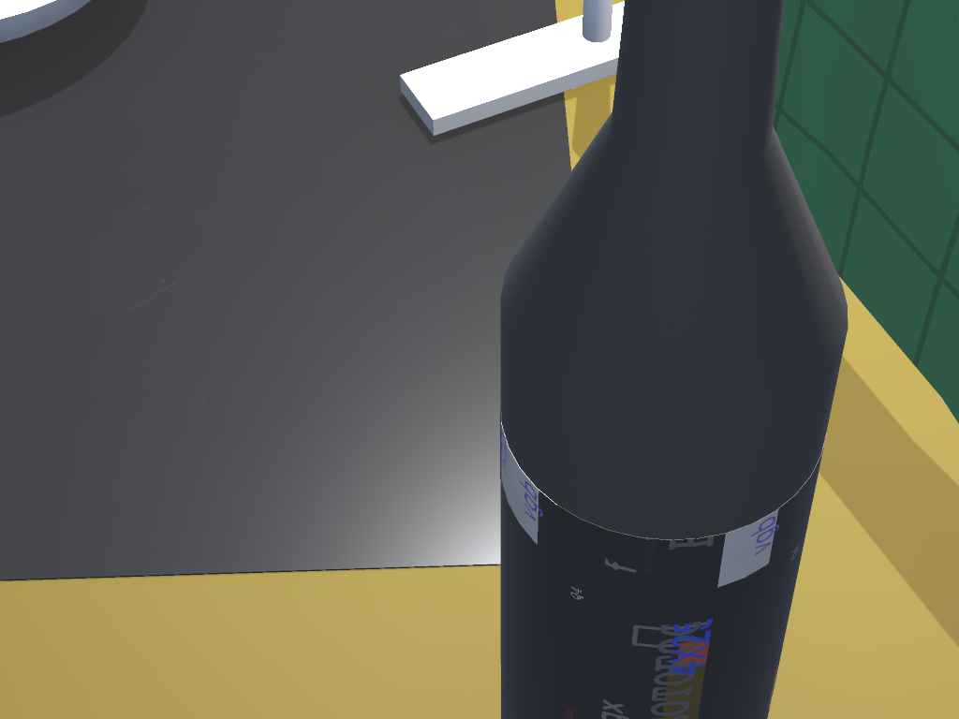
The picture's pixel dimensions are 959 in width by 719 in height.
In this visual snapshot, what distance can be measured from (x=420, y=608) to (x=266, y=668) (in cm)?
5.1

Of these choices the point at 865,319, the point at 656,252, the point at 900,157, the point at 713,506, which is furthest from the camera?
the point at 865,319

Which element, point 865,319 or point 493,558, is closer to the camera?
point 493,558

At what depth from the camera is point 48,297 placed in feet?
2.190

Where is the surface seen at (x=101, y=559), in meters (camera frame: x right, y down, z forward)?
(-0.120, 0.063, 0.591)

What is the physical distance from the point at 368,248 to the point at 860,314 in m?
0.179

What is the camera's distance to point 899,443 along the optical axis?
2.035ft

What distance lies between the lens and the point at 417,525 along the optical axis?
59.9 centimetres

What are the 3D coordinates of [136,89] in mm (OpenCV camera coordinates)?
(-137, -108, 743)

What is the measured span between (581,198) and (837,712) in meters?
0.238

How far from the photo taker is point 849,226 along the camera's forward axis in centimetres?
58.8

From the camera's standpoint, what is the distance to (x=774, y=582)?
442 mm

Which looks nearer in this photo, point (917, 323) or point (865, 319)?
point (917, 323)

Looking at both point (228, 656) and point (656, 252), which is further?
point (228, 656)

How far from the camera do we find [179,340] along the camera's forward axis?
65.3 centimetres

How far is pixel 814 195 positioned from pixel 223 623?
0.762ft

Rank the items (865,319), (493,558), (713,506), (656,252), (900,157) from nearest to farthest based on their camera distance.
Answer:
(656,252)
(713,506)
(900,157)
(493,558)
(865,319)

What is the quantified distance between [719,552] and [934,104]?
6.96 inches

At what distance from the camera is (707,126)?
1.149 ft

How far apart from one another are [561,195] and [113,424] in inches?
11.10

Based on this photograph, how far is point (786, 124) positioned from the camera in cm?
60.0

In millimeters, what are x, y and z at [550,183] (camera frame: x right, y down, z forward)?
(27, -66, 705)

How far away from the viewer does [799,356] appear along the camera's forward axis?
1.265ft
